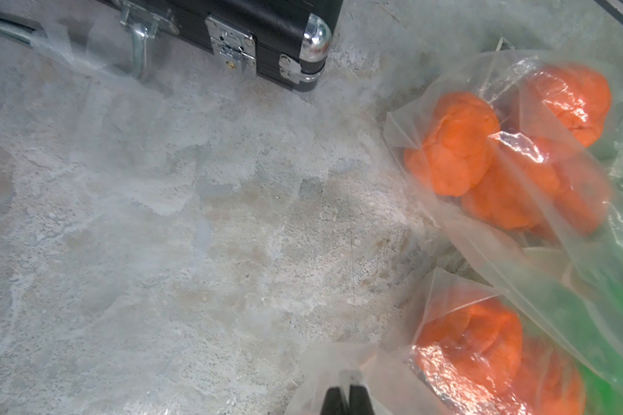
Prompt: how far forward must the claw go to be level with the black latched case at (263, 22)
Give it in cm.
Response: 12.1

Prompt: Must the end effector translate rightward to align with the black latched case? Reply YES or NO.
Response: NO

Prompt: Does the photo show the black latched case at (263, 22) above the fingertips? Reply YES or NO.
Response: YES

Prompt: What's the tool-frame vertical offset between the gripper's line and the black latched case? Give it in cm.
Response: up by 11.6

